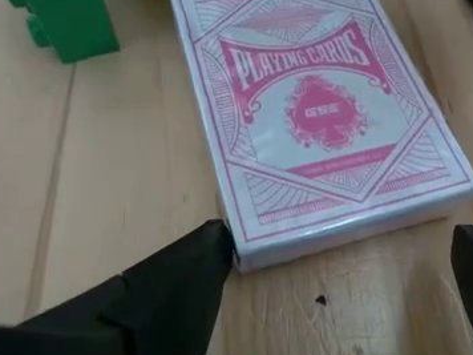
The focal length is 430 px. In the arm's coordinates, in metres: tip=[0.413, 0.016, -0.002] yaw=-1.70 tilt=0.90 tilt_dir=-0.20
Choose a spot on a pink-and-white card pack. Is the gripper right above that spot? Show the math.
Pink-and-white card pack: pixel (320, 105)
Going straight down, the gripper lands at: (342, 240)
Gap right in the picture ≈ -0.006 m
Gap up in the picture ≈ 0.034 m
Picture right, in the arm's axes = (cos(yaw), sin(yaw)) = (cos(-1.70), sin(-1.70)) = (-0.129, -0.992)
Picture up, in the arm's axes = (-sin(yaw), cos(yaw)) = (0.992, -0.129)
Move = gap right * picture right + gap up * picture up = -0.006 * (-0.129, -0.992) + 0.034 * (0.992, -0.129) = (0.035, 0.002) m
Goal = tip + move = (0.413, 0.016) + (0.035, 0.002) = (0.448, 0.018) m
Distance to move = sqrt(0.035^2 + 0.002^2) = 0.035 m
Lined up (within 0.02 m)? 0.035 >= 0.02, so no
